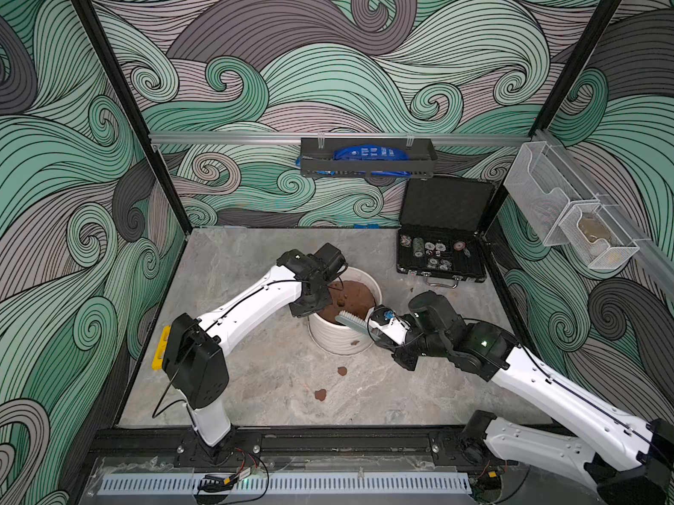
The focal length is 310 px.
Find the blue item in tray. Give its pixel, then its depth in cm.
(379, 152), 94.0 cm
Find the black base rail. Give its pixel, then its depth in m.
(391, 447), 0.759 m
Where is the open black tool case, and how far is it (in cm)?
(440, 242), 117.7 cm
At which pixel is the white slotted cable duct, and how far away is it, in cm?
(108, 482), 70.6 cm
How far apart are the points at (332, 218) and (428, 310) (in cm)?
75.4
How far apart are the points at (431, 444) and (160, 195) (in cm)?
111.1
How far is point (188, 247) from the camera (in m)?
1.177
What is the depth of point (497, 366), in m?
0.471
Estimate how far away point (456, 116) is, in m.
0.938
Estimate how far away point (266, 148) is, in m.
1.025
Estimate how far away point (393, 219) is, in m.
1.238
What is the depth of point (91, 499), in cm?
68.4
